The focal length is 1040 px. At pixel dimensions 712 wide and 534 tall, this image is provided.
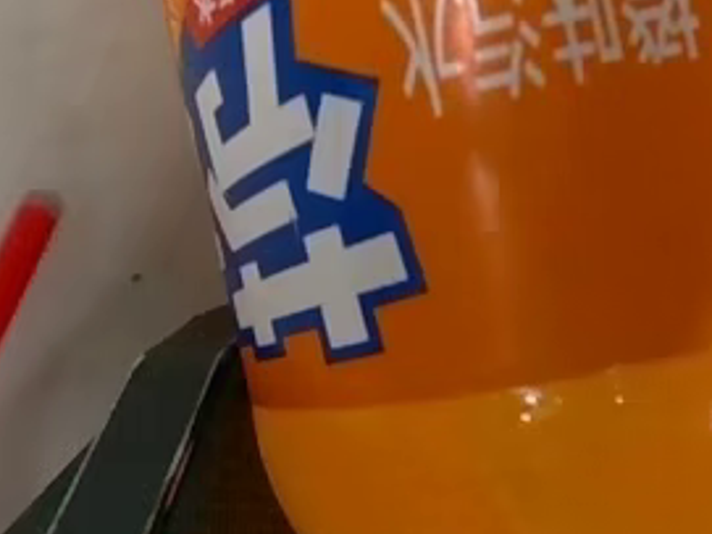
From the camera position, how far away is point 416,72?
0.062 metres

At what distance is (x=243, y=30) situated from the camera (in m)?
0.069

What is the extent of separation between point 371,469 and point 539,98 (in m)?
0.026

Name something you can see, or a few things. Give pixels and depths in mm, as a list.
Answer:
- orange bottle (595,127): 60 mm

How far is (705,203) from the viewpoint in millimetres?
60

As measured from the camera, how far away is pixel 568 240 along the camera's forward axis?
2.40 inches

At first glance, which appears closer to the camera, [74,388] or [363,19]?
[363,19]

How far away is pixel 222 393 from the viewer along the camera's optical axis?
77 millimetres

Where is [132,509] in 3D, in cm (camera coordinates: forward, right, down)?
(6.7, -1.3, 1.5)

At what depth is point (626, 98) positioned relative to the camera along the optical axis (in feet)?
0.195

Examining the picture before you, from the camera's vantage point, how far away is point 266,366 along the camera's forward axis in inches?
2.87

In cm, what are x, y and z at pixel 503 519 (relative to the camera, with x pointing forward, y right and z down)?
(6.5, 0.9, 1.6)

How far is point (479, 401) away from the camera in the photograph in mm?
64

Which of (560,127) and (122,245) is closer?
(560,127)
